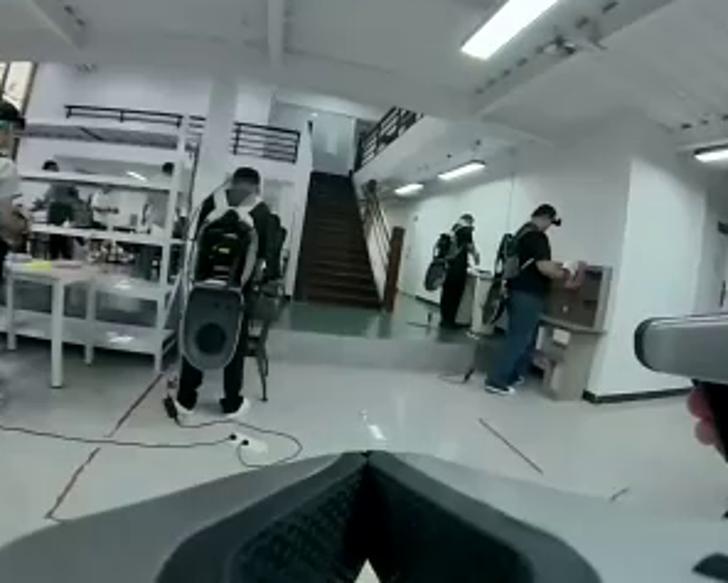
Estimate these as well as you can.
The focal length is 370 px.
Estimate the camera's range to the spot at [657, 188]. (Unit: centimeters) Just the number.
300.5
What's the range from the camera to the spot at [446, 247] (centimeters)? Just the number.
449.3
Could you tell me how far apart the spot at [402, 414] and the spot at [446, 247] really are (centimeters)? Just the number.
251.7
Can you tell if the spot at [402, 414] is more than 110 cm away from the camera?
Yes
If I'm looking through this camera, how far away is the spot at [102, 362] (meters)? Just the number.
2.450
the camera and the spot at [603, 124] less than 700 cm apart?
Yes
